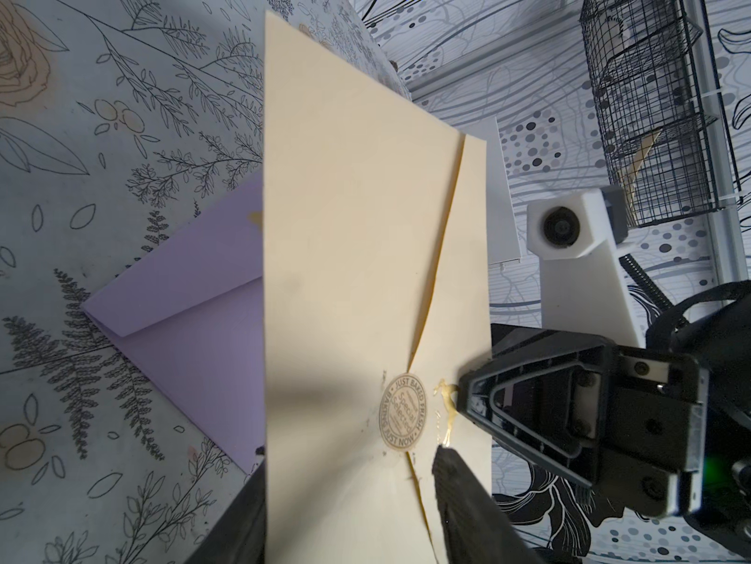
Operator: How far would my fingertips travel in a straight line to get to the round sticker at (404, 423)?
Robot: 2.6 cm
